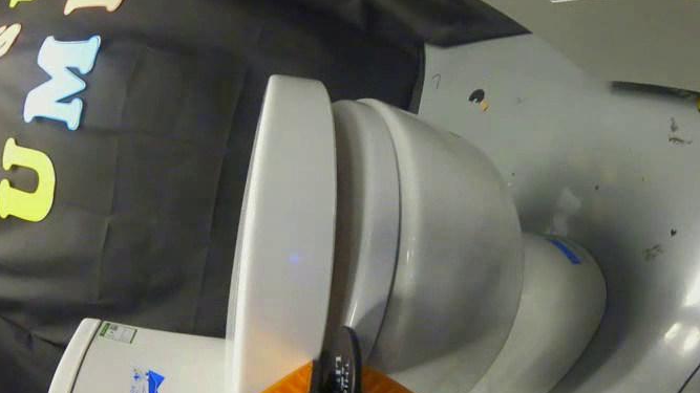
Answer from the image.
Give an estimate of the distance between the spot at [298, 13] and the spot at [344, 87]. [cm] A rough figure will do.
36 centimetres
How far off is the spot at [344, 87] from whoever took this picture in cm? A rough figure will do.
109 centimetres
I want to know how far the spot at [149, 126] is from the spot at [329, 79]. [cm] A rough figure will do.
63 centimetres
